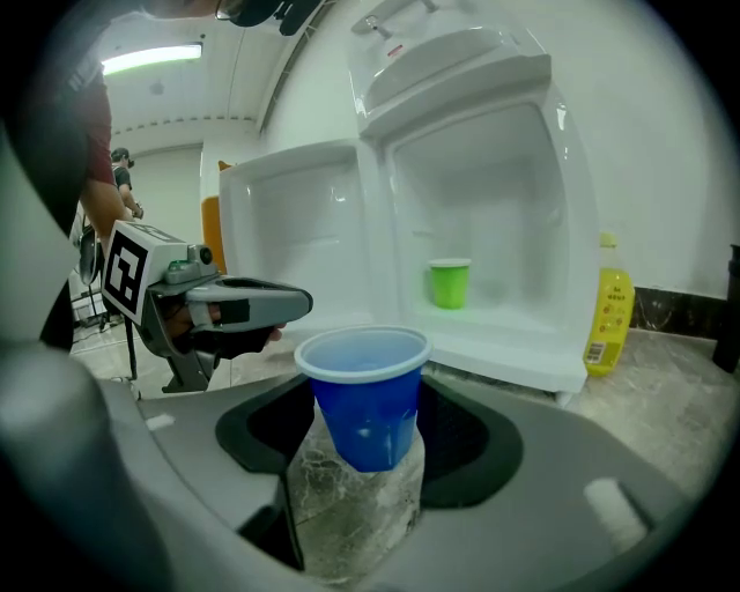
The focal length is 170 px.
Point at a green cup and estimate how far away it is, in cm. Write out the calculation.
Pixel: (450, 283)
Edge pixels: (431, 283), (467, 283)
Apparent span = 467 - 431 = 36 px
Actual span ≈ 6.0 cm
Distance = focal length · actual span / apparent span = 170 · 6.0 / 36 = 28.3 cm
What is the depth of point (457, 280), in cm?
26.4
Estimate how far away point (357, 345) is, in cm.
10.2
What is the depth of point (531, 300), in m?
0.255
